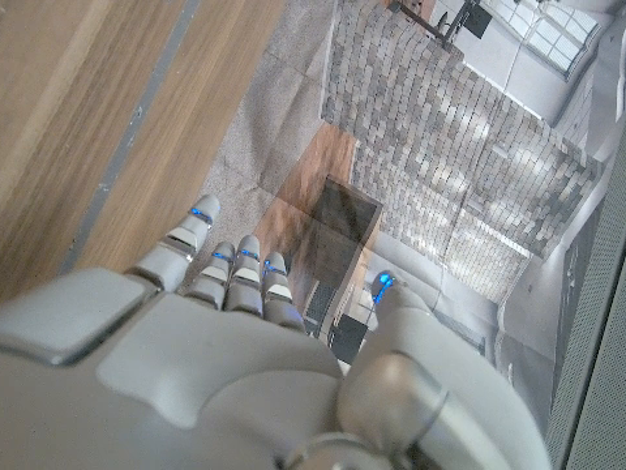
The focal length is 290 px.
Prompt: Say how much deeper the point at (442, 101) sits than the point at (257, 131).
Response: Around 4.2 in.

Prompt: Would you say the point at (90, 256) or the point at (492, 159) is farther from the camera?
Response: The point at (492, 159).

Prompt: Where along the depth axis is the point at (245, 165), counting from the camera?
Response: Around 20.9 in.

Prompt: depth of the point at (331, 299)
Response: Around 21.6 in.

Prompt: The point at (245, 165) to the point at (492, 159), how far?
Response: Around 21.0 in.

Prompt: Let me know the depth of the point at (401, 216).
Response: Around 23.0 in.

